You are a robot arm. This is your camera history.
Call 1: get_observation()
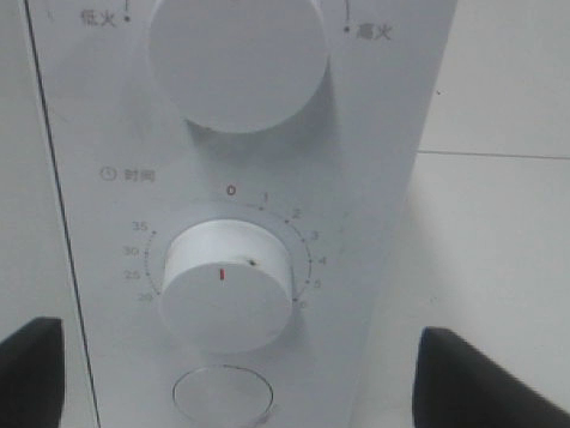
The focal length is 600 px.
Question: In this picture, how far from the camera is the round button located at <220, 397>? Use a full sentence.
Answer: The camera depth at the round button located at <220, 397> is 212 mm.

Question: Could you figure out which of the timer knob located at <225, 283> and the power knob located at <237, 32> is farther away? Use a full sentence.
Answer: Comparing the timer knob located at <225, 283> with the power knob located at <237, 32>, the object at greater depth is the timer knob.

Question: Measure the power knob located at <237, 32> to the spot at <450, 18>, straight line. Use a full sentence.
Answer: The distance of the power knob located at <237, 32> from the spot at <450, 18> is about 50 mm.

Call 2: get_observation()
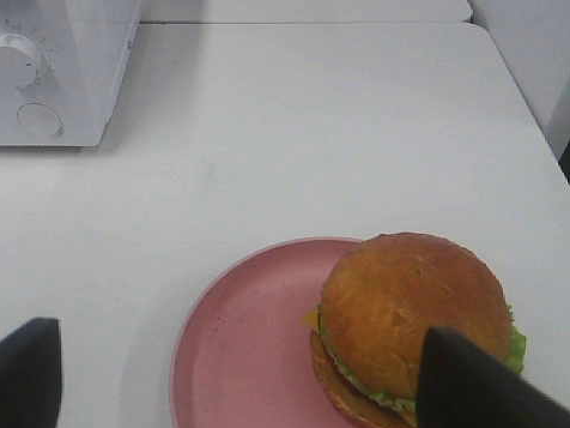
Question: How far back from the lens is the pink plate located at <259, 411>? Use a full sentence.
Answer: The range from the camera to the pink plate located at <259, 411> is 363 mm.

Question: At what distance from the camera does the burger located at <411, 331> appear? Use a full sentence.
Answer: From the lens, the burger located at <411, 331> is about 300 mm away.

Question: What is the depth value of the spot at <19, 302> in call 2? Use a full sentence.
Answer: The camera's distance to the spot at <19, 302> in call 2 comes out to 421 mm.

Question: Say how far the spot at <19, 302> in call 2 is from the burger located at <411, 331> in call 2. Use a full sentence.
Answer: The 3D distance between the spot at <19, 302> in call 2 and the burger located at <411, 331> in call 2 comes to 279 mm.

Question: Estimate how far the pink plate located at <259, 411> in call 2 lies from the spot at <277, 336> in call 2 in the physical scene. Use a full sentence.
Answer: The Euclidean distance from the spot at <277, 336> in call 2 to the pink plate located at <259, 411> in call 2 measures 53 mm.

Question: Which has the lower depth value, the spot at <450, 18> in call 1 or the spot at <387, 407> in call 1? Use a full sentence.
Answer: Measured from the camera, the closer of the spot at <450, 18> in call 1 and the spot at <387, 407> in call 1 is the spot at <450, 18> in call 1.

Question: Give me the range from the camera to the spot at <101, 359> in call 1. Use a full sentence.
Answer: From the lens, the spot at <101, 359> in call 1 is about 200 mm away.

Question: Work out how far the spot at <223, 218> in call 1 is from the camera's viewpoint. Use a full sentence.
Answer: The spot at <223, 218> in call 1 appears at a camera distance of 165 mm.

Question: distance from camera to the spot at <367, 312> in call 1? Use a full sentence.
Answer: The distance from the camera to the spot at <367, 312> in call 1 is 190 mm.

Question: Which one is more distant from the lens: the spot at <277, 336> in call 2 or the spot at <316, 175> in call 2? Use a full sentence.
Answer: Of the spot at <277, 336> in call 2 and the spot at <316, 175> in call 2, the one sitting further away is the spot at <316, 175> in call 2.

